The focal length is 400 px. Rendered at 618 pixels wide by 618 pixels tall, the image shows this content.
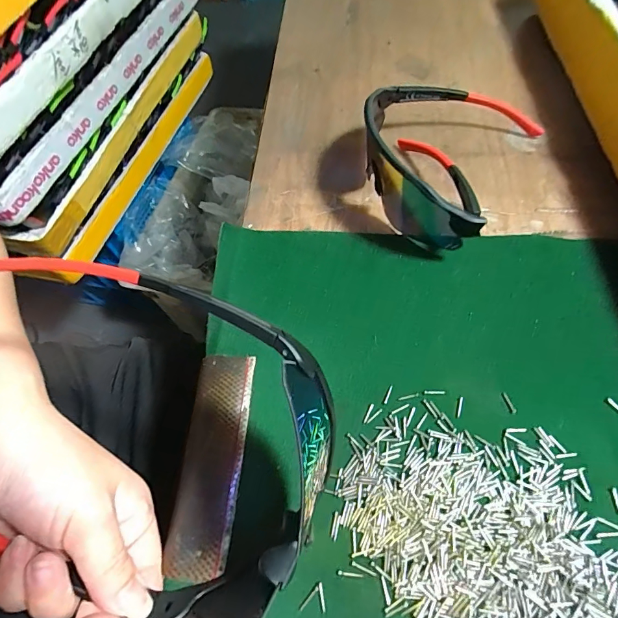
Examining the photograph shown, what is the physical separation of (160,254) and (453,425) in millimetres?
789

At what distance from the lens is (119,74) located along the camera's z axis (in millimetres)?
721

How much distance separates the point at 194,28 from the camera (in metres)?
0.903

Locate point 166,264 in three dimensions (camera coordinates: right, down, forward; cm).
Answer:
(-31.2, -9.8, 88.2)

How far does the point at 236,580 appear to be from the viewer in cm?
19.4

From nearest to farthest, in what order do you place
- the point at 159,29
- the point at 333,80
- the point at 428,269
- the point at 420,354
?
the point at 420,354 → the point at 428,269 → the point at 333,80 → the point at 159,29

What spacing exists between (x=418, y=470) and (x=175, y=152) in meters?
0.943

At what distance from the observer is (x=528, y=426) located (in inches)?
8.81

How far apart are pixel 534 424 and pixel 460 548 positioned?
79 millimetres

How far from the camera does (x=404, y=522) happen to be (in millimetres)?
203

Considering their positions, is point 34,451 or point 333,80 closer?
point 34,451

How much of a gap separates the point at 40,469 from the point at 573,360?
28.7 centimetres

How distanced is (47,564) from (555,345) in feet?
0.948

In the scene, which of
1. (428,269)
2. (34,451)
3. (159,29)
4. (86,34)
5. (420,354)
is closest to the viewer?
(34,451)

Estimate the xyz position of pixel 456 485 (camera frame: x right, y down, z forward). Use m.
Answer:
(0.078, 0.093, 0.210)

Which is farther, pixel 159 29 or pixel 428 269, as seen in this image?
pixel 159 29

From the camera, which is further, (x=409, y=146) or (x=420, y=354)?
(x=409, y=146)

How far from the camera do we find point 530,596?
18.4 centimetres

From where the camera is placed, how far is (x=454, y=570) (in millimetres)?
191

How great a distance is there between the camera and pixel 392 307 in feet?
0.885

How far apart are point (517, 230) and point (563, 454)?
161mm

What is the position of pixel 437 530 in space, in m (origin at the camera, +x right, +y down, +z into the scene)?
(0.064, 0.111, 0.199)

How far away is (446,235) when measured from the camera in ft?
0.972
